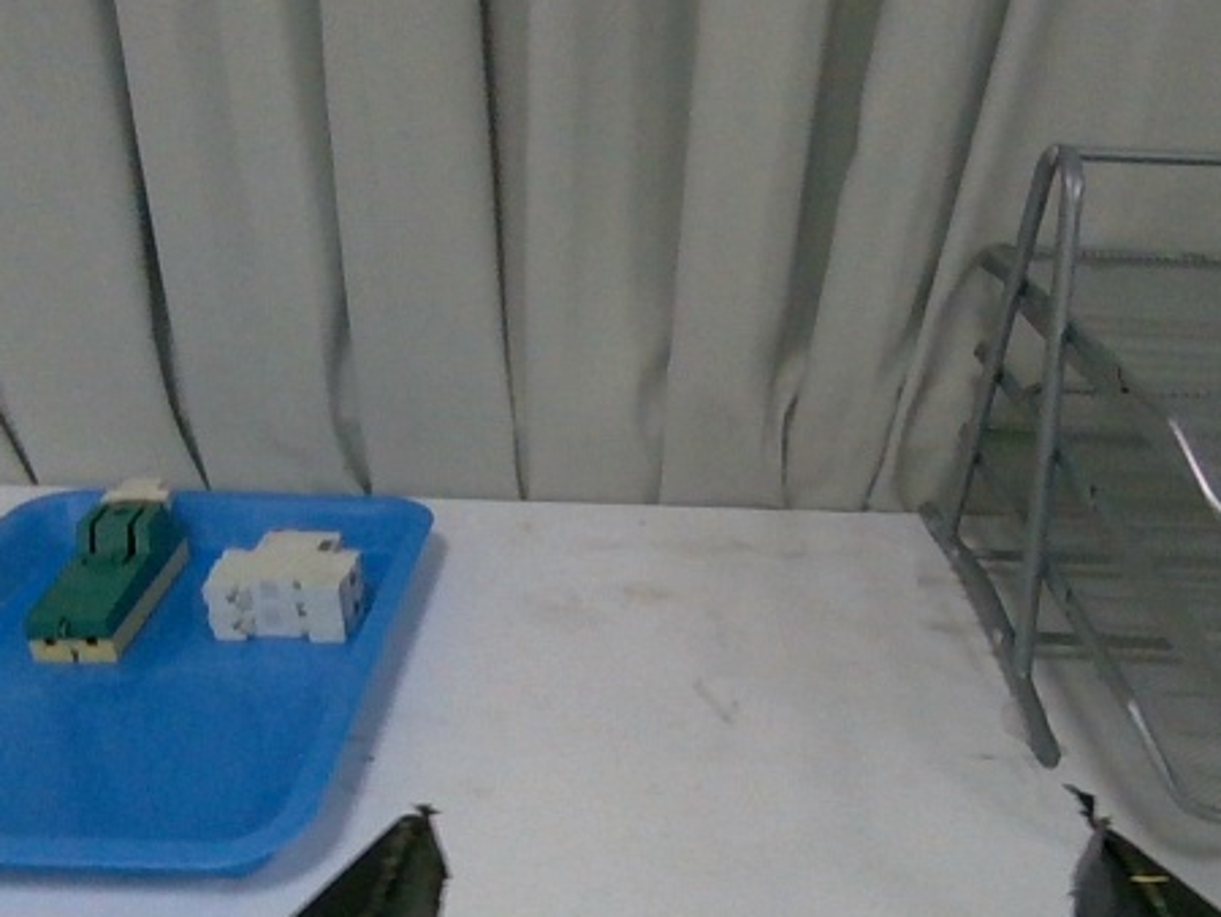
Does the white block at (286, 592) measure over 20 centimeters across? Write 1 for yes and 0 for no.
0
If the gripper fingers can only open to 3.1 centimeters, is the green switch too wide to fit between them? Write 1 for yes and 0 for no.
1
